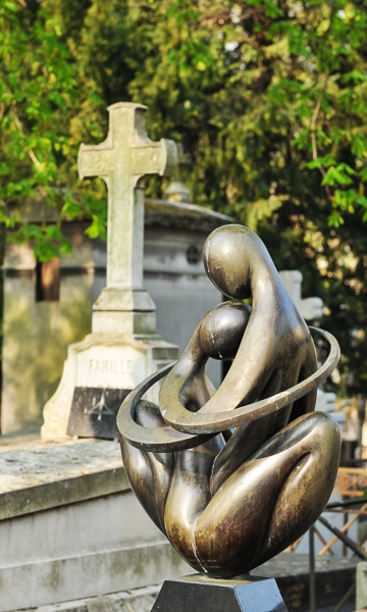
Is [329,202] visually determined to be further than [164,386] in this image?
Yes

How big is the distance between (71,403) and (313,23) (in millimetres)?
6884

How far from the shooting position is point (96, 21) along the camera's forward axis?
13.9m

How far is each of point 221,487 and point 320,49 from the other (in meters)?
8.03

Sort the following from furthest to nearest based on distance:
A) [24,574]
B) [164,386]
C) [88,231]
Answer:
1. [88,231]
2. [24,574]
3. [164,386]

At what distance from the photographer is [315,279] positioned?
46.2 ft

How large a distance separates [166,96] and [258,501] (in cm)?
1028

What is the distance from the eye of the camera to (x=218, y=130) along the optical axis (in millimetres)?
14594

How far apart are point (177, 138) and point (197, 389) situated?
998 cm

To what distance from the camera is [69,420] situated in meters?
8.30

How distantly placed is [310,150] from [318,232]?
3430 mm

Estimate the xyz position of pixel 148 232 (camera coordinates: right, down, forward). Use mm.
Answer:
(-365, -768, 11008)

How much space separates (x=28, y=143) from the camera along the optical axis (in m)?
11.1

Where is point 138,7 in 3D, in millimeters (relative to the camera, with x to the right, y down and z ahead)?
(-608, -3995, 14195)

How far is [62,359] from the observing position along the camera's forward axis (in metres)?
11.2

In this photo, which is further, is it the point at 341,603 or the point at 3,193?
the point at 3,193

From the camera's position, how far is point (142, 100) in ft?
45.9

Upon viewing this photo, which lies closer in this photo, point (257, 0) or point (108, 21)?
point (257, 0)

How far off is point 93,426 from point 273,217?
7.02m

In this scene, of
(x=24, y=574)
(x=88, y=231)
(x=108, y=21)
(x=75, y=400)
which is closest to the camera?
(x=24, y=574)

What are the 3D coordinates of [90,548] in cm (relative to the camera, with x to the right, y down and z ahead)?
(-58, 150, 657)

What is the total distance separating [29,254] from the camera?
37.7 ft

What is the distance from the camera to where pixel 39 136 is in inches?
447
